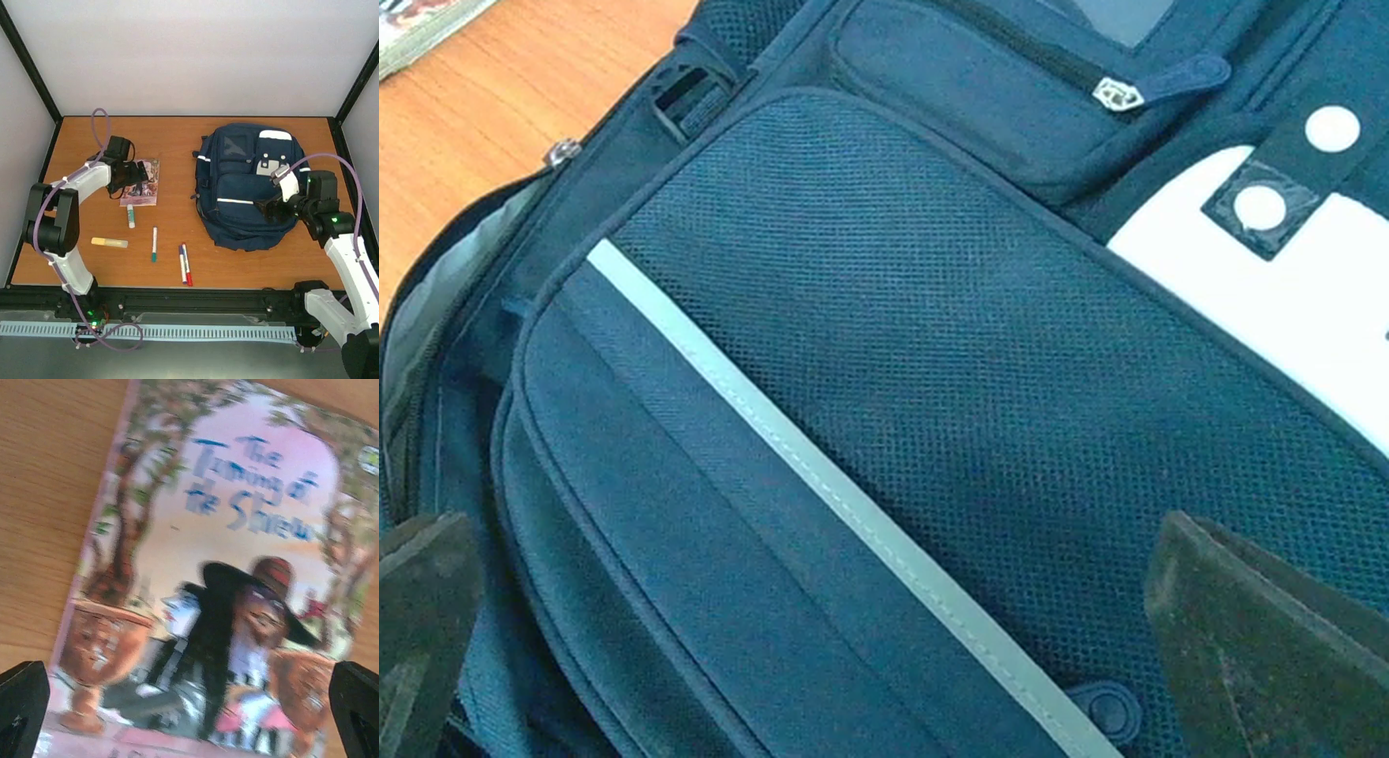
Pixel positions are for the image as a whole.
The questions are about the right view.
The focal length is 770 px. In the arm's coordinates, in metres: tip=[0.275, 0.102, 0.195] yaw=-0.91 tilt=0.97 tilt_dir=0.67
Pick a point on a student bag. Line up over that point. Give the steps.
Student bag: at (957, 330)
Where the gripper would land: (812, 642)
Error right in the picture ~ 0.041 m
Error up in the picture ~ 0.082 m
Picture right, in the arm's axes = (cos(yaw), sin(yaw)) = (cos(-0.91), sin(-0.91)) = (0.614, -0.790)
Picture up, in the arm's axes = (-sin(yaw), cos(yaw)) = (0.790, 0.614)
Move = error right * picture right + error up * picture up = 0.041 * (0.614, -0.790) + 0.082 * (0.790, 0.614) = (0.090, 0.018) m
New position = tip + move = (0.275, 0.102) + (0.090, 0.018) = (0.365, 0.120) m
Length of the move = sqrt(0.090**2 + 0.018**2) = 0.092 m
Lined up before moving (within 0.02 m)? 0.092 >= 0.02, so no
